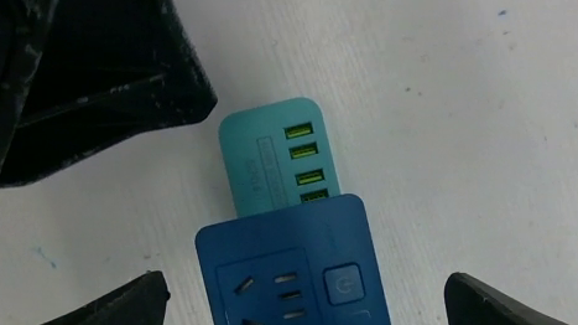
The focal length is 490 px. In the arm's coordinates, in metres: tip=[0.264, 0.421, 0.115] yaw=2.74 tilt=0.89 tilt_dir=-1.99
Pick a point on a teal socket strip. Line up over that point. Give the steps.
Teal socket strip: at (270, 144)
Going straight down, the gripper lands at: (304, 280)
Error right in the picture ≈ -0.014 m
Error up in the picture ≈ 0.056 m
Picture right, in the arm's axes = (cos(yaw), sin(yaw)) = (cos(2.74), sin(2.74)) = (-0.920, 0.391)
Picture up, in the arm's axes = (-sin(yaw), cos(yaw)) = (-0.391, -0.920)
Move = error right × picture right + error up × picture up = -0.014 × (-0.920, 0.391) + 0.056 × (-0.391, -0.920) = (-0.009, -0.057) m
Goal = tip + move = (0.264, 0.421) + (-0.009, -0.057) = (0.255, 0.364) m
Distance to move = √((-0.009)² + (-0.057)²) = 0.058 m
Lined up already (within 0.02 m)? 0.058 ≥ 0.02, so no
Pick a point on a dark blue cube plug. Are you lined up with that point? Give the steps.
Dark blue cube plug: at (290, 290)
Going straight down, the gripper lands at: (304, 280)
Error right in the picture ≈ -0.004 m
Error up in the picture ≈ -0.003 m
Picture right, in the arm's axes = (cos(yaw), sin(yaw)) = (cos(2.74), sin(2.74)) = (-0.920, 0.391)
Picture up, in the arm's axes = (-sin(yaw), cos(yaw)) = (-0.391, -0.920)
Move = error right × picture right + error up × picture up = -0.004 × (-0.920, 0.391) + (-0.003) × (-0.391, -0.920) = (0.005, 0.001) m
Goal = tip + move = (0.264, 0.421) + (0.005, 0.001) = (0.269, 0.422) m
Distance to move = √(0.005² + 0.001²) = 0.005 m
Lined up (within 0.02 m)? 0.005 < 0.02, so yes
